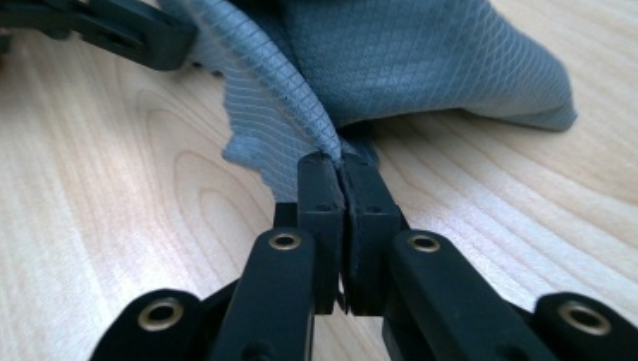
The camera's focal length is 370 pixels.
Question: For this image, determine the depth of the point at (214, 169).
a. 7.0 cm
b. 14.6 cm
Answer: b. 14.6 cm

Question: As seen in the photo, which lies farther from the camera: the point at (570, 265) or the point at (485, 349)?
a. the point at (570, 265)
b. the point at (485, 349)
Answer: a. the point at (570, 265)

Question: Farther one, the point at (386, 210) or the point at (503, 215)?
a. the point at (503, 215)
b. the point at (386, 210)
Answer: a. the point at (503, 215)

